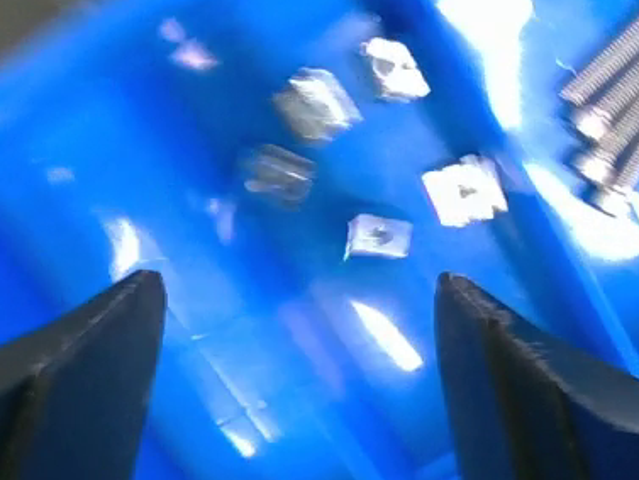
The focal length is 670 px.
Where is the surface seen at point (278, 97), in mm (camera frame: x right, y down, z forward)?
(-14, -48, 219)

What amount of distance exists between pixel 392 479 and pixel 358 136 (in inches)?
4.70

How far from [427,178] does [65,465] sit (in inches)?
6.40

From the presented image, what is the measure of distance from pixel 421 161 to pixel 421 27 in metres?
0.045

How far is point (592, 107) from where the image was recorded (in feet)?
0.717

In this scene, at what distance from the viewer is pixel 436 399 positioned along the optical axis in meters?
0.251

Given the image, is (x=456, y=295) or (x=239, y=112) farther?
(x=239, y=112)

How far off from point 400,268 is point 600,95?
0.089 m

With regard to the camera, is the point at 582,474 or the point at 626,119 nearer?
the point at 582,474

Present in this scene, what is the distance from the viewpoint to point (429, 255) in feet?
0.777

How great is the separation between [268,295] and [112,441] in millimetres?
131

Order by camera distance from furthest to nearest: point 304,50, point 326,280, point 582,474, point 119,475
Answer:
point 326,280, point 304,50, point 119,475, point 582,474

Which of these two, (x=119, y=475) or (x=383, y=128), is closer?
(x=119, y=475)

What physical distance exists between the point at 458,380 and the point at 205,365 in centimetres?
14.0

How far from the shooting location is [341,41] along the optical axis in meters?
0.218

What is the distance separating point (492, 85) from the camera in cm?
22.1

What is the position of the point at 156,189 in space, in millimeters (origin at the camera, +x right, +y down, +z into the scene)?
(-57, -18, 232)

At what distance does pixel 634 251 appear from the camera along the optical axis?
23.5 cm

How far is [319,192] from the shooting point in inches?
9.10

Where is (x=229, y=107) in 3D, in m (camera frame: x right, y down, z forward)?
(-0.031, -0.045, 0.224)

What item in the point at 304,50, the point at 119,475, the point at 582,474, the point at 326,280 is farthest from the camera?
the point at 326,280

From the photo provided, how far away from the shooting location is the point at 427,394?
251mm

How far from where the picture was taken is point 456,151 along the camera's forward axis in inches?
8.95
